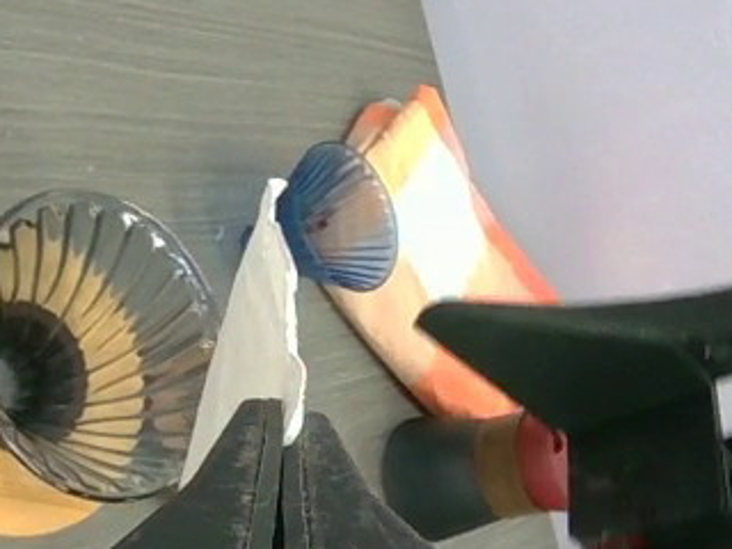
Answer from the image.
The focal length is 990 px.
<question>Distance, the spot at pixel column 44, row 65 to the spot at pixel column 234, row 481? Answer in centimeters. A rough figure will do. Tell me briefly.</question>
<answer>Roughly 50 centimetres.</answer>
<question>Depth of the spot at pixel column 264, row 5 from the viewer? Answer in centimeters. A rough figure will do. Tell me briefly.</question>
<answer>It's roughly 73 centimetres from the lens.</answer>
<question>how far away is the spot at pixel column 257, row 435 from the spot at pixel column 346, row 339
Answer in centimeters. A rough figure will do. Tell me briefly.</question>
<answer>Close to 58 centimetres.</answer>
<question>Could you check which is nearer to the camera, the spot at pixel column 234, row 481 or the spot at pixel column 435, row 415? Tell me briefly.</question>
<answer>The spot at pixel column 234, row 481, I think.</answer>
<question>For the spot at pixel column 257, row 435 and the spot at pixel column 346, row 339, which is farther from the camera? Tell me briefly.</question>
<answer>Probably the spot at pixel column 346, row 339.</answer>
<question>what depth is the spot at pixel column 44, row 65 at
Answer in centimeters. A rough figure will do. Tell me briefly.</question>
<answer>55 centimetres from the camera.</answer>
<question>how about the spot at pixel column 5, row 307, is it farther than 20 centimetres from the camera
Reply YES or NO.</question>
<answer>YES.</answer>
